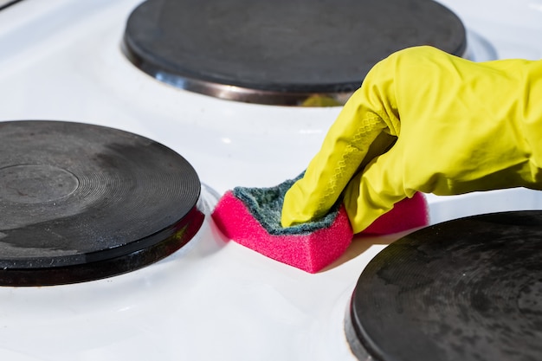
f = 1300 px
1. Range to the pink sponge @ (x=306, y=237)? [centimetres]
The depth is 55.8 cm.
2. Give me a length estimate for the pink sponge @ (x=306, y=237). [centimetres]
Around 9.3 cm long.
